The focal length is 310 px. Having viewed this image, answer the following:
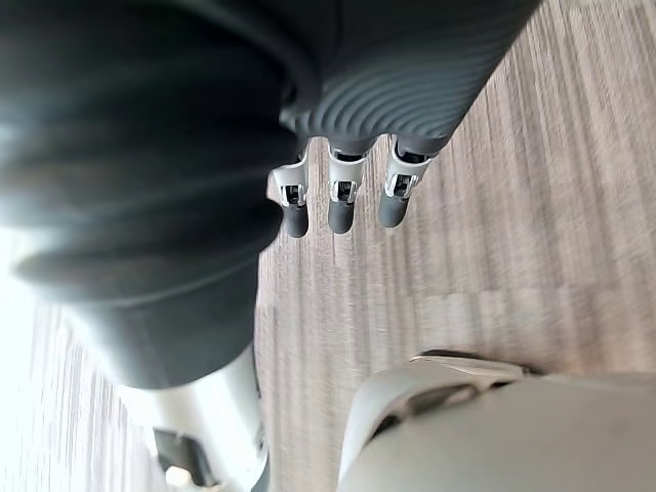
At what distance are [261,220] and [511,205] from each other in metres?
0.508

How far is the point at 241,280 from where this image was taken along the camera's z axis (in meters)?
0.064

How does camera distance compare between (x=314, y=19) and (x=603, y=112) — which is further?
(x=603, y=112)

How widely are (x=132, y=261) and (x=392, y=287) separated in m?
0.511

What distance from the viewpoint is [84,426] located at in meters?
0.927

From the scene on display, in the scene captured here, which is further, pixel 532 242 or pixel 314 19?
pixel 532 242

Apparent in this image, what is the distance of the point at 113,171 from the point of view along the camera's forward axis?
46 millimetres

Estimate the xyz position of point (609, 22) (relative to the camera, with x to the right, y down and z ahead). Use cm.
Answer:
(42.0, -34.2, 43.6)

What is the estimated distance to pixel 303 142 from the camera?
0.090 m

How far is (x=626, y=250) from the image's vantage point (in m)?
0.401

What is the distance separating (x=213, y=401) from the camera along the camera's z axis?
2.56 inches

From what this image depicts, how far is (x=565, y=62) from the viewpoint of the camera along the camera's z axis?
18.02 inches

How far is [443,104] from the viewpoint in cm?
8.0

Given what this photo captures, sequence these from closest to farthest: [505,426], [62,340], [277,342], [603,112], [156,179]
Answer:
[156,179] < [505,426] < [603,112] < [277,342] < [62,340]

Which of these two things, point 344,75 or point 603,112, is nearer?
point 344,75

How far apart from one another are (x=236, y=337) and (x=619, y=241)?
53.4cm

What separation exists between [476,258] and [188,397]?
0.498 m

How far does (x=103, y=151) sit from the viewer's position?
4.5cm

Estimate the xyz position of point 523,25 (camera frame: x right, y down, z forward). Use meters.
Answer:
(0.043, -0.049, 0.065)

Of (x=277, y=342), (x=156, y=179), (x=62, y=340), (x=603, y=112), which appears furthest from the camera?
(x=62, y=340)

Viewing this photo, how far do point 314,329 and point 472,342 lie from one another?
0.271 metres

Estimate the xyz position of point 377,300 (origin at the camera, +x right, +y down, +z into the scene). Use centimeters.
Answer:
(10.1, 7.5, 54.4)

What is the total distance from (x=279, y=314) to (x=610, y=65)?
2.172 feet
